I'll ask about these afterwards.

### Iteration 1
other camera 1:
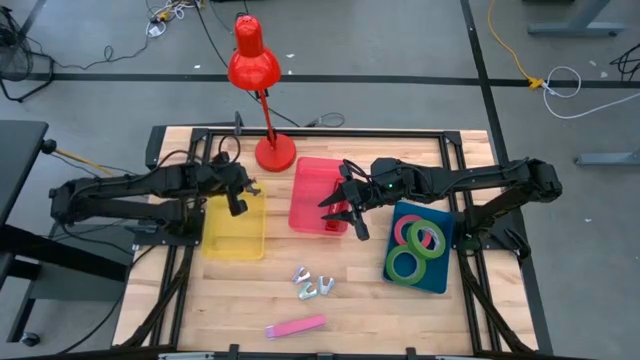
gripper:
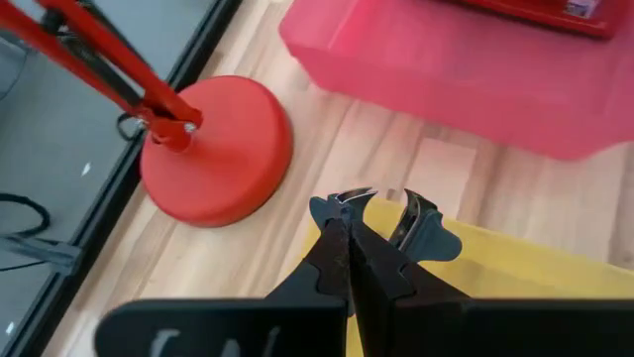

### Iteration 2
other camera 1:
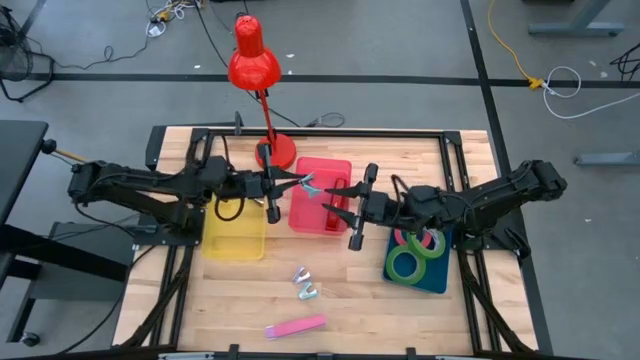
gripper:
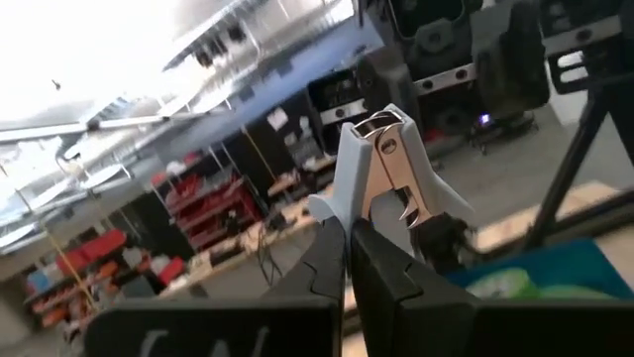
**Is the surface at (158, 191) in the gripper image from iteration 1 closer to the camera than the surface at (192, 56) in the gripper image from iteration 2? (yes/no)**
yes

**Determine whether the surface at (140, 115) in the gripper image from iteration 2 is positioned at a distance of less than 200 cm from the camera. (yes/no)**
no


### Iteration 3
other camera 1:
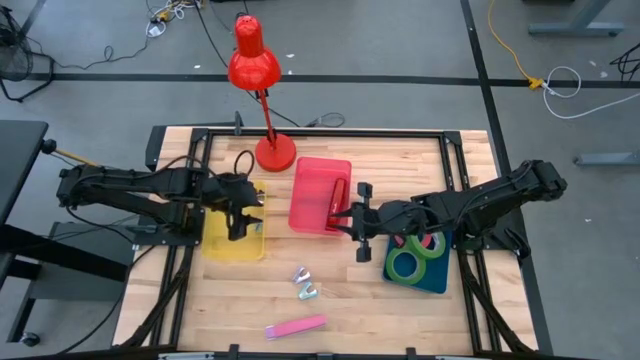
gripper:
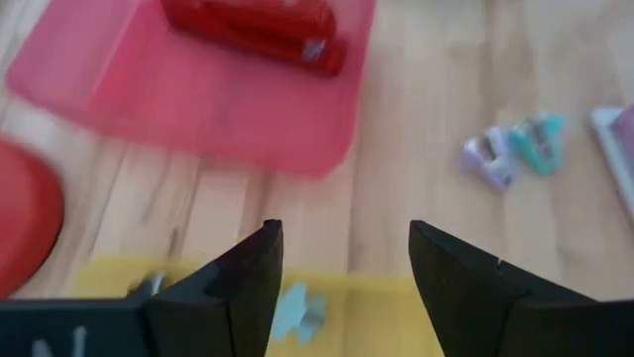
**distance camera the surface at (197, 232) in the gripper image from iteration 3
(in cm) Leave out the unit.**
25.5

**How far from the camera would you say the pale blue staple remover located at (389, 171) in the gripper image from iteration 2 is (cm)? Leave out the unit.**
10.9

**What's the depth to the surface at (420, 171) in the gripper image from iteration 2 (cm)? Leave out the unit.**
11.3

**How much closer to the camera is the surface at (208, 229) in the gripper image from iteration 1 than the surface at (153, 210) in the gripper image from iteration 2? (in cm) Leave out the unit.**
457.6

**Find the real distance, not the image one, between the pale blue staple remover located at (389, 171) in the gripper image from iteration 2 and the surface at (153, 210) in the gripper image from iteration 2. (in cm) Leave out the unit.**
540.1

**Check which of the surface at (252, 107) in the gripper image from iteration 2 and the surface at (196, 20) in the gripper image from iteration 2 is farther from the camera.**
surface at (252, 107) in the gripper image from iteration 2

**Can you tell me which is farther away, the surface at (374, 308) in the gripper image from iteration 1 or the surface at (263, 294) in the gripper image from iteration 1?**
surface at (263, 294) in the gripper image from iteration 1

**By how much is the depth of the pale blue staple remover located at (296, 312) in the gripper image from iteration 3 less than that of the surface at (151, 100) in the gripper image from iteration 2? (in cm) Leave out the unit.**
457.3

